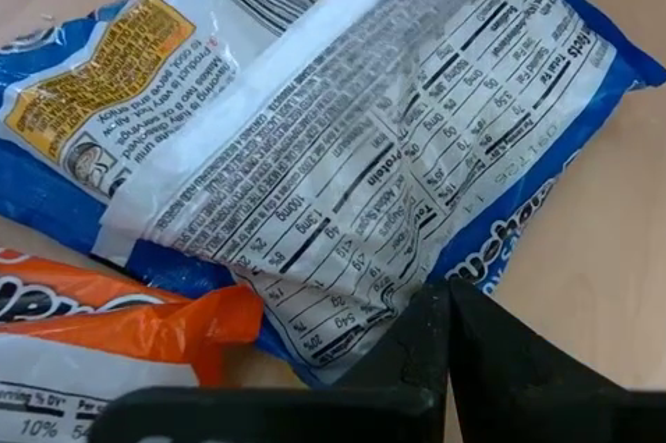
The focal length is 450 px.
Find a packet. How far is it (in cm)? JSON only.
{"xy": [351, 181], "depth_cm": 10.1}
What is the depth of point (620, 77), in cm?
13.5
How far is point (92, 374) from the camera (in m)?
0.086
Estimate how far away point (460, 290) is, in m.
0.096
